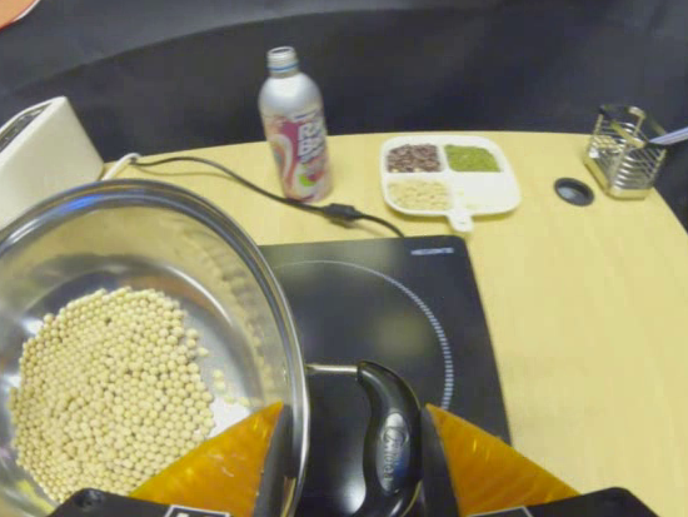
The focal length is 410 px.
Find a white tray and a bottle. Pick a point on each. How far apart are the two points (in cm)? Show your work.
White tray: at (485, 194), depth ≈ 43.8 cm
Bottle: at (290, 98), depth ≈ 37.1 cm
Offset in the image plane ≈ 23.5 cm
Depth offset = 43.8 - 37.1 = 6.7 cm
Distance = sqrt(offset in the image plane^2 + depth offset^2) = sqrt(23.5^2 + 6.7^2) = 24.4 cm
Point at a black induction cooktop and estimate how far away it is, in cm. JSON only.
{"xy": [385, 304], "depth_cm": 31.0}
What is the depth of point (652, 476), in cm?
20.9
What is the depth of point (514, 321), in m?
0.33
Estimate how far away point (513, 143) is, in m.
0.52
